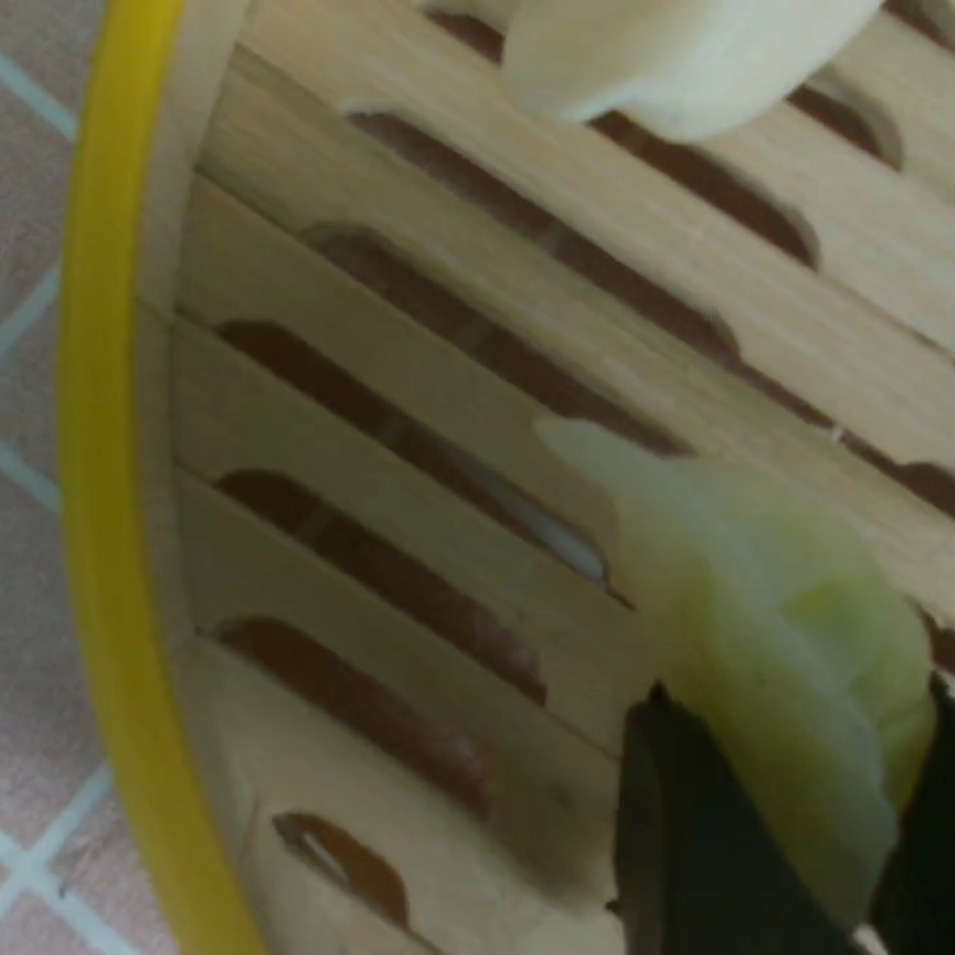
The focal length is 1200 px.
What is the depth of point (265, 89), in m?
0.132
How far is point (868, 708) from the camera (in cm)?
10.6
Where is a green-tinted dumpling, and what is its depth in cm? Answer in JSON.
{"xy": [772, 624], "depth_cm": 11.2}
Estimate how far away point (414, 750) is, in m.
0.130
